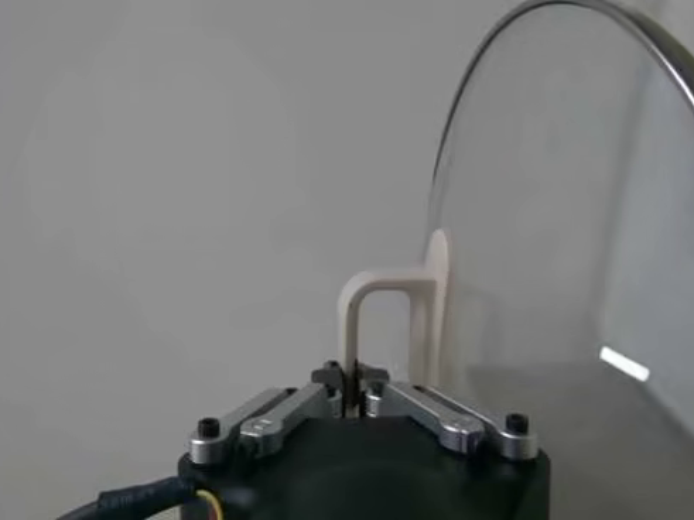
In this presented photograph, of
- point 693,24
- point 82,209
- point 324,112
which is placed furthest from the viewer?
point 82,209

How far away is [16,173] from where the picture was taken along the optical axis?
1.972 ft

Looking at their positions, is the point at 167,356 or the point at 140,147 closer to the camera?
the point at 140,147

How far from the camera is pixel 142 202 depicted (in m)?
0.61

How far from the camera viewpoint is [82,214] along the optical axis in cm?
61.5

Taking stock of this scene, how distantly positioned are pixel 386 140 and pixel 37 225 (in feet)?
1.61

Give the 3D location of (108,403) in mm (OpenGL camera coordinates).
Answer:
(-372, -223, -698)

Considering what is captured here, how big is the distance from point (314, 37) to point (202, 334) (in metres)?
0.42

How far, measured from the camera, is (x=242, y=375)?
0.68 meters

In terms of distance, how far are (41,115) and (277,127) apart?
1.014 feet

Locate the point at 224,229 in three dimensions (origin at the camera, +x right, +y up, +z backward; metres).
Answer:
(-0.165, 0.041, -0.617)

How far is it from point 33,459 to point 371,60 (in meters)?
0.80

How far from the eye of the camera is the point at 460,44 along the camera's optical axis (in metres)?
0.54

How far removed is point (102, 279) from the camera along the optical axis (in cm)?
64.2

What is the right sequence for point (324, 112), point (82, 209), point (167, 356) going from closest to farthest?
point (324, 112) → point (82, 209) → point (167, 356)

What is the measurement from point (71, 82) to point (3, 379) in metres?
0.47

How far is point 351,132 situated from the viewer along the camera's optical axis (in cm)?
57.1

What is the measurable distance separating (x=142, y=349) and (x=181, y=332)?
0.07 metres

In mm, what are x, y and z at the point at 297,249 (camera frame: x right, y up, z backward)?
(-67, 14, -619)

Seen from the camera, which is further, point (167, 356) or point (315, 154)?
point (167, 356)

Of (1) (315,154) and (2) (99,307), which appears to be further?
(2) (99,307)

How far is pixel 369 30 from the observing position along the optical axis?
537 mm

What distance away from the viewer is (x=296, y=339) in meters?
0.66
